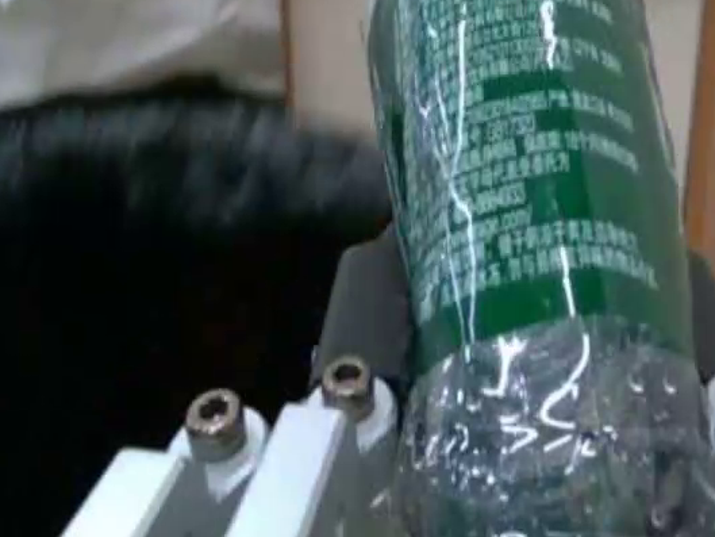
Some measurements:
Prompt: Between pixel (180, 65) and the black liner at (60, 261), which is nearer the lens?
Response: The black liner at (60, 261).

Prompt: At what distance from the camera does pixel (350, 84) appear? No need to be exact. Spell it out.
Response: Fifty-six centimetres.

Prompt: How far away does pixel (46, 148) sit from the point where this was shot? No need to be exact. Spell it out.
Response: Twenty-one centimetres.

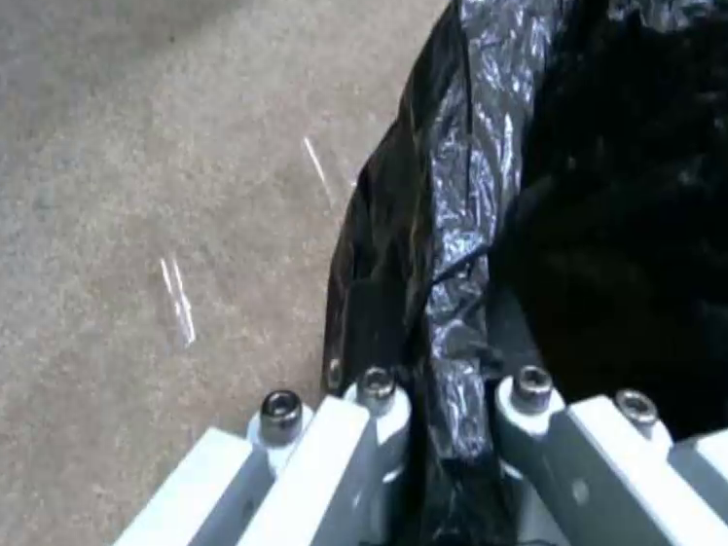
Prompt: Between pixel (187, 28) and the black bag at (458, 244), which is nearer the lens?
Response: The black bag at (458, 244).

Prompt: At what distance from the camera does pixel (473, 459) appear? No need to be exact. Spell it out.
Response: Nine centimetres.

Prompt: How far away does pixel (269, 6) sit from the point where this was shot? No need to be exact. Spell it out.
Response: Forty-four centimetres.

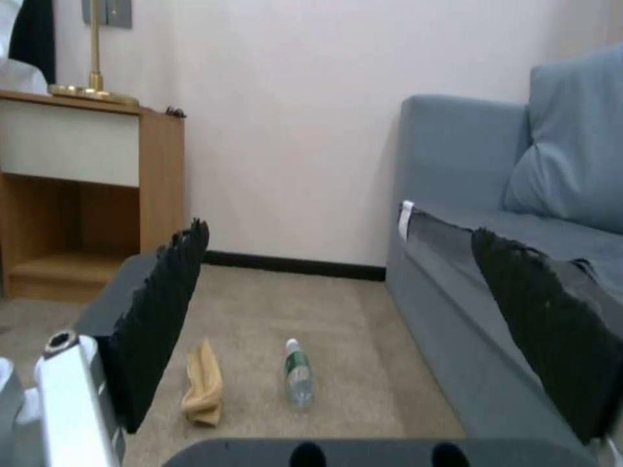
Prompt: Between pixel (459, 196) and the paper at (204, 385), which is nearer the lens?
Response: The paper at (204, 385).

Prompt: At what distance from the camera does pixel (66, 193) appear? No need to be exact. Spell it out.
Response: One hundred nine centimetres.

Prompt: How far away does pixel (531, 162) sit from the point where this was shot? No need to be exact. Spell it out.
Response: One hundred four centimetres.

